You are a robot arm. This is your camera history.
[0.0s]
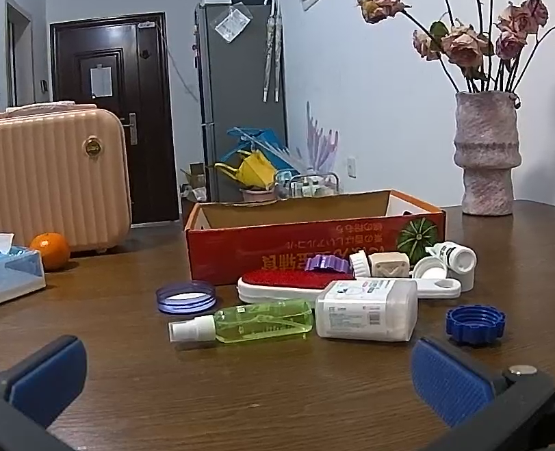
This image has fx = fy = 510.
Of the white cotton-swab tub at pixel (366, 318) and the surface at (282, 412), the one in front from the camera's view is the surface at (282, 412).
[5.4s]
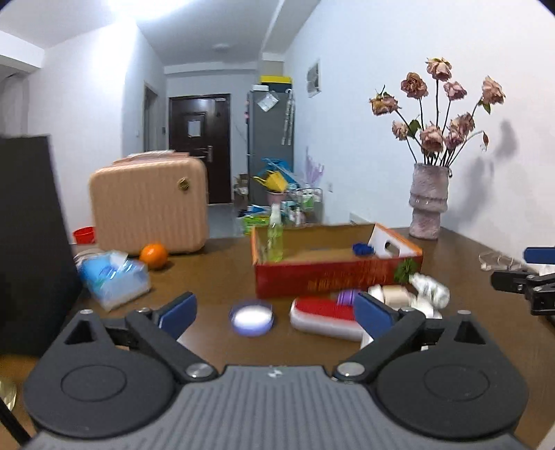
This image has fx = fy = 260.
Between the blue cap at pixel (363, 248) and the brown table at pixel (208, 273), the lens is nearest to the brown table.
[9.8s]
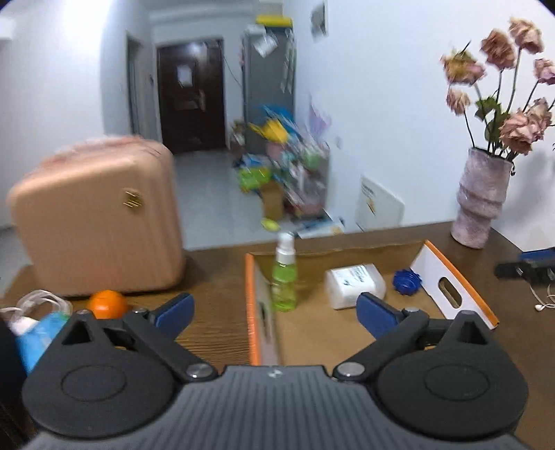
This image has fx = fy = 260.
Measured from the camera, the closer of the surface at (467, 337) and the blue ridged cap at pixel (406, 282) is the surface at (467, 337).
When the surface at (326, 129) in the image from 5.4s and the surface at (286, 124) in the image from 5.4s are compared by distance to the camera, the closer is the surface at (326, 129) in the image from 5.4s.
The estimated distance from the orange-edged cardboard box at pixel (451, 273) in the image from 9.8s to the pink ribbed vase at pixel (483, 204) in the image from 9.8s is 257 millimetres.
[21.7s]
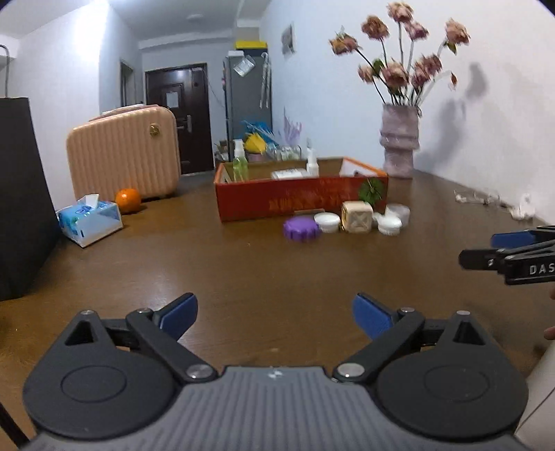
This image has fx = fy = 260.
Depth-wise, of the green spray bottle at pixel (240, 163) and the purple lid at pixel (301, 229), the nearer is the purple lid.
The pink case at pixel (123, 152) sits 538 millimetres from the camera.
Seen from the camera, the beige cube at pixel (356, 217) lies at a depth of 388 millimetres.
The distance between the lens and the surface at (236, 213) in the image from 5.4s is 4137 millimetres.
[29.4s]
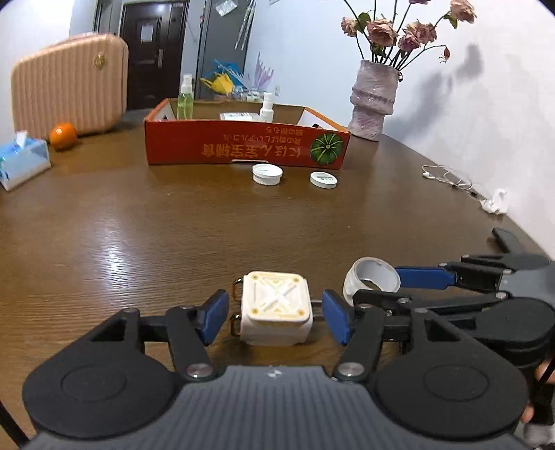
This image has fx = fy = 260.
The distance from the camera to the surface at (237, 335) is 162 millimetres.
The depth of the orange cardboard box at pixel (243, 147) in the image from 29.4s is 376 millimetres.
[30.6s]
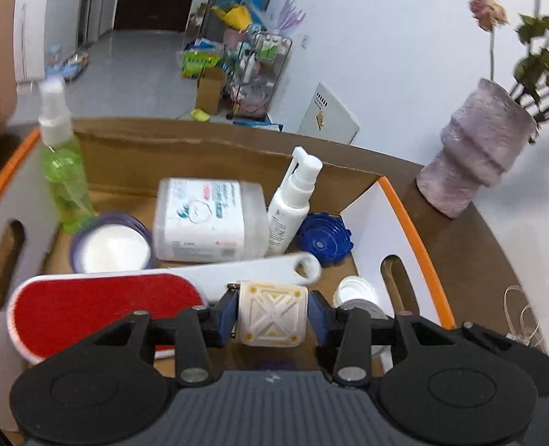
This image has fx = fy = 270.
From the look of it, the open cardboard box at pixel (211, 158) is 217 millimetres from the camera.
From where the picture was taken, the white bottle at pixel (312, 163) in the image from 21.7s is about 607 millimetres away.
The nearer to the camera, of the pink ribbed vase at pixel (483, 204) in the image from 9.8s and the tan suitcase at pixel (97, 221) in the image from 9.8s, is the tan suitcase.
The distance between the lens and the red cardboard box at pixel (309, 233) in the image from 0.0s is 624 millimetres.
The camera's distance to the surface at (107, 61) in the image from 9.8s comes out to 1794 millimetres.
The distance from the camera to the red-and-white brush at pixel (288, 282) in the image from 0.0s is 530 millimetres.
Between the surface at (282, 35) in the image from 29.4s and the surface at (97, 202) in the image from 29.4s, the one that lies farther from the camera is the surface at (282, 35) in the image from 29.4s.
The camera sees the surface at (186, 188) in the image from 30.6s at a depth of 196 millimetres.
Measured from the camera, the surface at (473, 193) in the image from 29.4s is 528 millimetres away.
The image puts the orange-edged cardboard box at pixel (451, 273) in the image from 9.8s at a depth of 354 millimetres.
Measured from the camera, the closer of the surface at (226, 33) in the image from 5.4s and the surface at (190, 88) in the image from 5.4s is the surface at (226, 33) in the image from 5.4s.
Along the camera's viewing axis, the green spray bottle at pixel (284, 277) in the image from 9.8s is 359 millimetres out.
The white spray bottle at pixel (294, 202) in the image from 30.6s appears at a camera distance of 194 millimetres.
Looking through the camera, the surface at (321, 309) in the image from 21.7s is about 242 millimetres away.
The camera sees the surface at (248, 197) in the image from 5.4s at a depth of 3420 millimetres.
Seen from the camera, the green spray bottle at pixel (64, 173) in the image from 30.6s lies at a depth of 139 millimetres.
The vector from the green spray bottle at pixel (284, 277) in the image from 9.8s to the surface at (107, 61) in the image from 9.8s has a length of 2875 millimetres.
